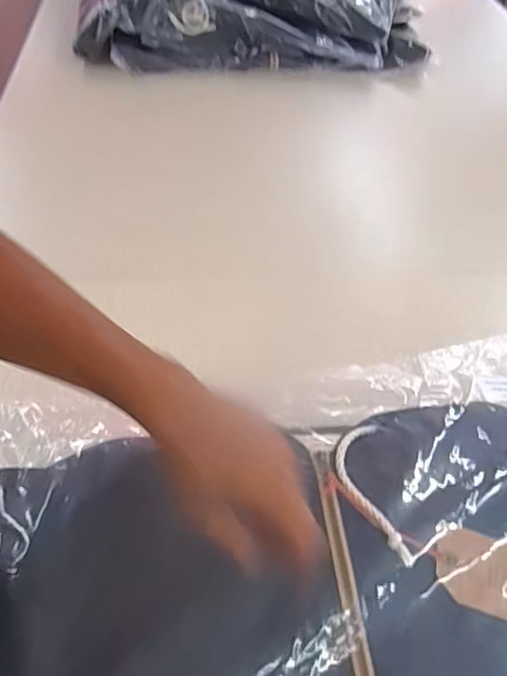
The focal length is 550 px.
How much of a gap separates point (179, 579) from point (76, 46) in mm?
1000

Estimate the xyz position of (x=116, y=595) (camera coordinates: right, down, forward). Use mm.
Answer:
(-107, 193, 449)

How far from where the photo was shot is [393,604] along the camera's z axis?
46.9cm

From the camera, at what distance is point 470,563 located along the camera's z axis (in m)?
0.492

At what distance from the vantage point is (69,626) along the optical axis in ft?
1.431

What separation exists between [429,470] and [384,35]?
91.0 centimetres

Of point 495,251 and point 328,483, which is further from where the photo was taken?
point 495,251

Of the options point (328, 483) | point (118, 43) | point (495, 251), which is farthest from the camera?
point (495, 251)

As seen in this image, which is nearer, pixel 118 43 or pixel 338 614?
pixel 338 614

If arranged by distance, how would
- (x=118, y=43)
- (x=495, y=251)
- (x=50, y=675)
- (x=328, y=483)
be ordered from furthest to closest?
(x=495, y=251) > (x=118, y=43) > (x=328, y=483) > (x=50, y=675)

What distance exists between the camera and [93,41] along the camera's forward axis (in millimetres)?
1004

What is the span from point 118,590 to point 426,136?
105.8cm

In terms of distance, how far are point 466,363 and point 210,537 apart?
330 millimetres

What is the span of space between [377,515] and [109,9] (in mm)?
971

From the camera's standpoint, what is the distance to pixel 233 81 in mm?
1072

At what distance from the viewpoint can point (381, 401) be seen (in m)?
0.584

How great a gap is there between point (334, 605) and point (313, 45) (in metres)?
0.980

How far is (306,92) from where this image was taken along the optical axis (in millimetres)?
1098

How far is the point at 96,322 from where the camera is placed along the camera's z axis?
36.1 centimetres

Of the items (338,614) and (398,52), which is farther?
(398,52)

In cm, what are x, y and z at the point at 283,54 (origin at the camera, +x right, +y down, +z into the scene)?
(6.1, -57.6, 105.3)

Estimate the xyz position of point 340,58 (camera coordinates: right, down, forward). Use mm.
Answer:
(177, -573, 1066)

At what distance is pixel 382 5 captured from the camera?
1090mm
